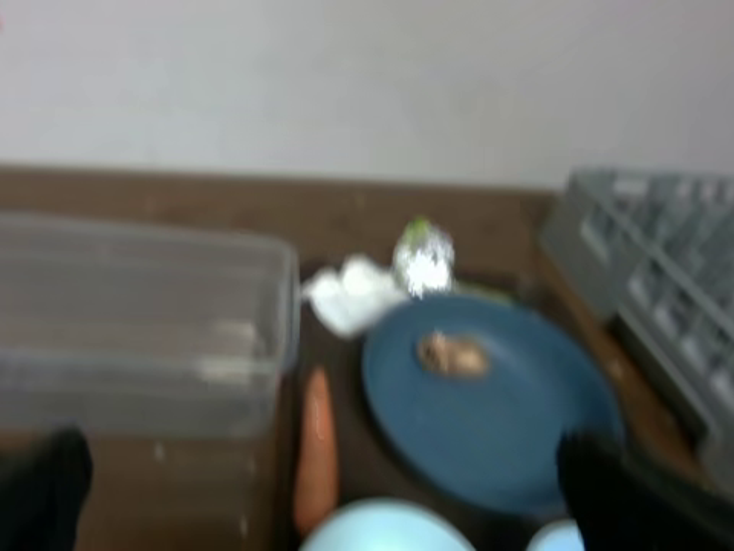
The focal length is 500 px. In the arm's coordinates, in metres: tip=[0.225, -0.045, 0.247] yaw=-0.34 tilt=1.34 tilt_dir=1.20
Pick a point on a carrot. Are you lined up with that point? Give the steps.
Carrot: at (315, 484)
Spot straight below the gripper: below the picture
Gap right in the picture ≈ 0.028 m
Gap up in the picture ≈ 0.111 m
Picture right, in the arm's axes = (cos(yaw), sin(yaw)) = (cos(-0.34), sin(-0.34)) = (0.943, -0.333)
Picture up, in the arm's axes = (-sin(yaw), cos(yaw)) = (0.333, 0.943)
Move = gap right · picture right + gap up · picture up = 0.028 · (0.943, -0.333) + 0.111 · (0.333, 0.943) = (0.063, 0.095) m
Target = tip + move = (0.225, -0.045) + (0.063, 0.095) = (0.288, 0.050) m
Distance to move = √(0.063² + 0.095²) = 0.114 m
Lined up (within 0.02 m)? 0.114 ≥ 0.02, so no
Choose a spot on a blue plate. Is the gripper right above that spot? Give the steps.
Blue plate: at (474, 429)
Spot straight below the gripper: below the picture
Gap right in the picture ≈ 0.160 m
Gap up in the picture ≈ 0.181 m
Picture right, in the arm's axes = (cos(yaw), sin(yaw)) = (cos(-0.34), sin(-0.34)) = (0.943, -0.333)
Picture up, in the arm's axes = (-sin(yaw), cos(yaw)) = (0.333, 0.943)
Move = gap right · picture right + gap up · picture up = 0.160 · (0.943, -0.333) + 0.181 · (0.333, 0.943) = (0.211, 0.117) m
Target = tip + move = (0.225, -0.045) + (0.211, 0.117) = (0.436, 0.072) m
Distance to move = √(0.211² + 0.117²) = 0.241 m
Lined up (within 0.02 m)? 0.241 ≥ 0.02, so no
